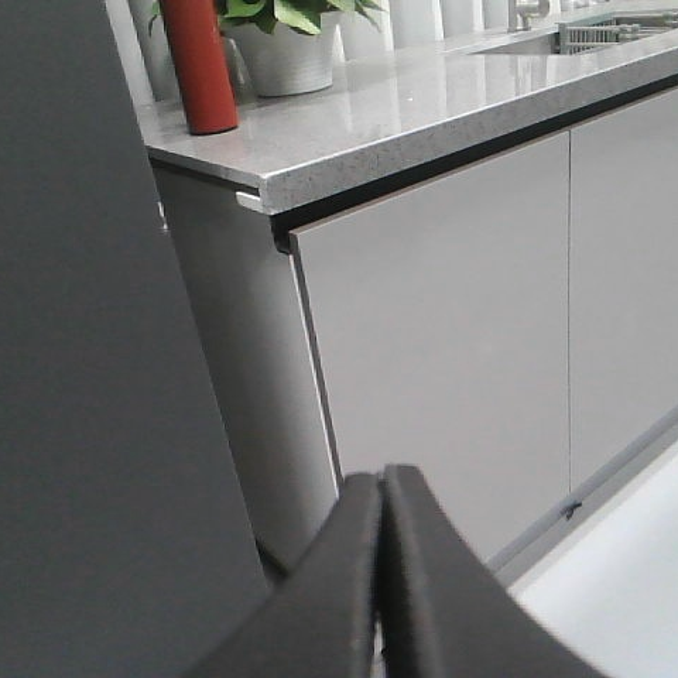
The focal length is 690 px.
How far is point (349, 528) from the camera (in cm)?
9.1
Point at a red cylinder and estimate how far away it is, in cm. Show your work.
Position in the image: (191, 24)
Opposite edges: (175, 69), (225, 58)
Apparent size = sqrt((225 - 175)^2 + (69 - 58)^2) = 51 px
True size: about 6.6 cm
Depth = focal length * true size / apparent size = 690 * 6.6 / 51 = 89.3 cm
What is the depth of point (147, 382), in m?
0.630
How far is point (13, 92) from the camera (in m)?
0.500
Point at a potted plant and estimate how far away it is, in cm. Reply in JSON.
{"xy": [283, 38], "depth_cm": 110.8}
